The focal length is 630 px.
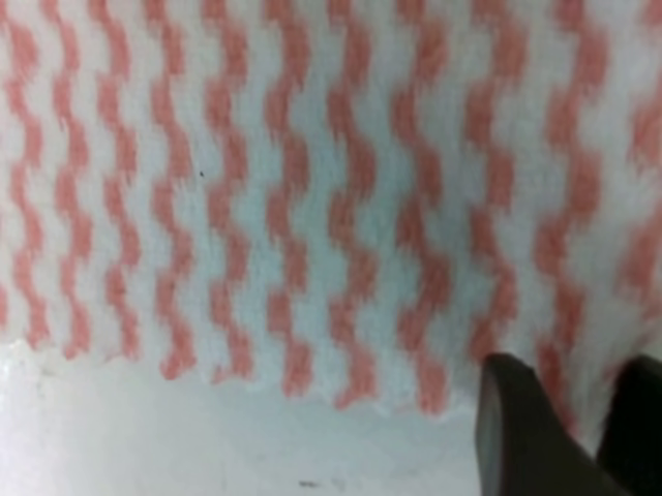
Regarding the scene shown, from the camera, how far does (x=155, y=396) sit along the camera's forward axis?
0.16m

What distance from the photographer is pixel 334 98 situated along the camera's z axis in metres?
0.13

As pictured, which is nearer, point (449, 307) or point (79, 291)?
point (449, 307)

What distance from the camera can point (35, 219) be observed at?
0.519ft

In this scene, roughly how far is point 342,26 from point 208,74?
1.22 inches

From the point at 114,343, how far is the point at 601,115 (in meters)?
0.12

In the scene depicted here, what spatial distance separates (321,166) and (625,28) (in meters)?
0.06

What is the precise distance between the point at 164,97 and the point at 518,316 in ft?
0.29

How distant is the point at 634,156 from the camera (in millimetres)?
111

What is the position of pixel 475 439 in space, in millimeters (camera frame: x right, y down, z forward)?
(31, 35, 127)

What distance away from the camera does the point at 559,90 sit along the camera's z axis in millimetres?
112

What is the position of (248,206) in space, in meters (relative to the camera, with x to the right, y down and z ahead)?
(-0.016, -0.013, 0.138)

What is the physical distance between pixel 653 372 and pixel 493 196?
0.134 ft

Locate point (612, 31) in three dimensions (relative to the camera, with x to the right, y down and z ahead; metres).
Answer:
(0.050, -0.040, 0.108)

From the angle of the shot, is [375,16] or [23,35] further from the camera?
[23,35]

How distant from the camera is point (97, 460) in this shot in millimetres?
170

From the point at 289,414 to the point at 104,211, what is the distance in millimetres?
65

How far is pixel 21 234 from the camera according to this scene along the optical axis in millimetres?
161

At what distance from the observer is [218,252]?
143 millimetres

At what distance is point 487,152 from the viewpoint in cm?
11.9
